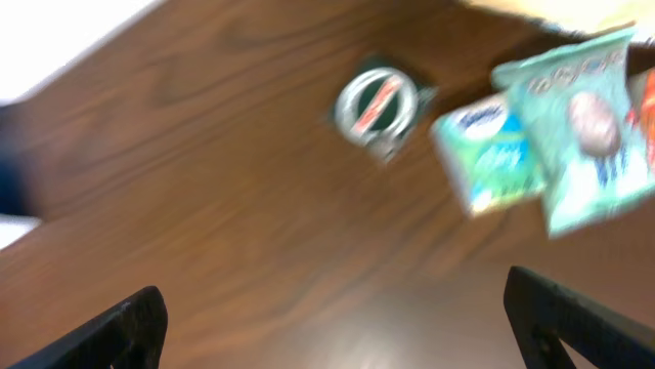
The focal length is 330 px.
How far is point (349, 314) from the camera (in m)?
0.286
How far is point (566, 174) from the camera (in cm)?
21.8
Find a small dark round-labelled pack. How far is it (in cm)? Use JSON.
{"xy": [385, 97], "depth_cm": 26.2}
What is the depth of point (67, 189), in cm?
36.7
